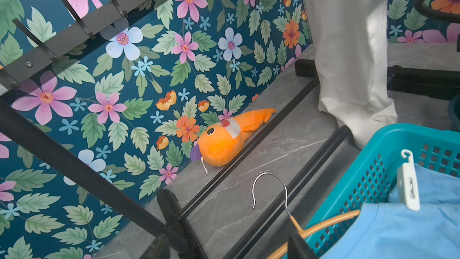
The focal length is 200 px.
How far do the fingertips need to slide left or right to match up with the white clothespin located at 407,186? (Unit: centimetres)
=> 21.4 right
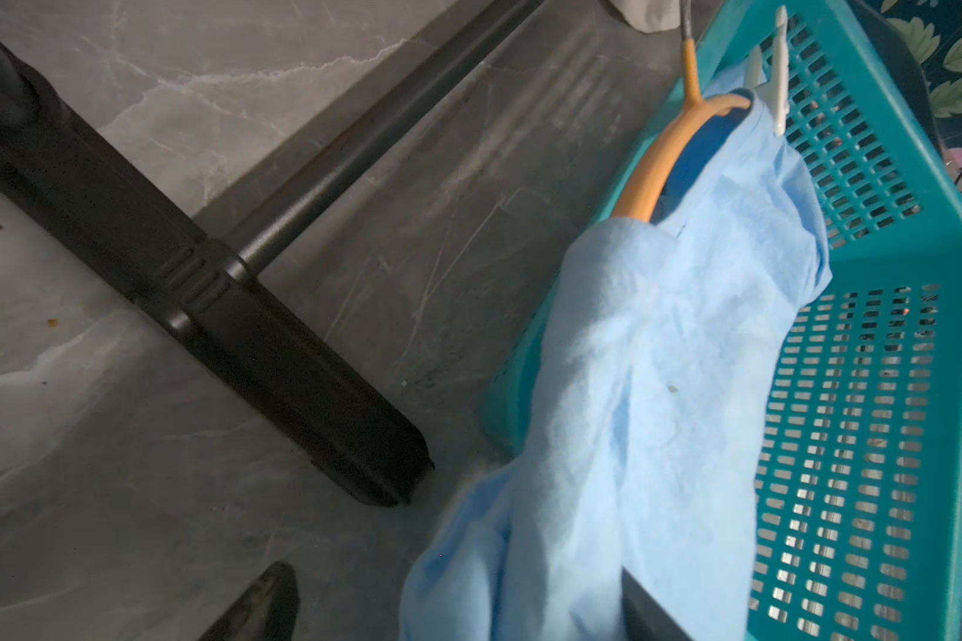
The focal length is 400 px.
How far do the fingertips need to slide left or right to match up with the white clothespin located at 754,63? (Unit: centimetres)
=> 19.0 right
